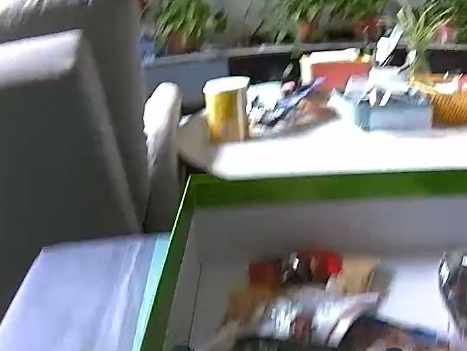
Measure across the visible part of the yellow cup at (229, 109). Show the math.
Actual size ≈ 8.1 cm
Endpoints: (204, 109), (245, 109)
Size in pixels = 245 - 204 = 41 px
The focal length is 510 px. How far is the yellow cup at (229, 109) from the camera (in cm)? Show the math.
Depth = focal length * actual size / size in pixels = 510 * 8.1 / 41 = 100.8 cm
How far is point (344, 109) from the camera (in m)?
1.011
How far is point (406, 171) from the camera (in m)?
0.352
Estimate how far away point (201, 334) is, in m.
0.302
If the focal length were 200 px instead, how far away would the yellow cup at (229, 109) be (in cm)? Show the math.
Depth = focal length * actual size / size in pixels = 200 * 8.1 / 41 = 39.5 cm
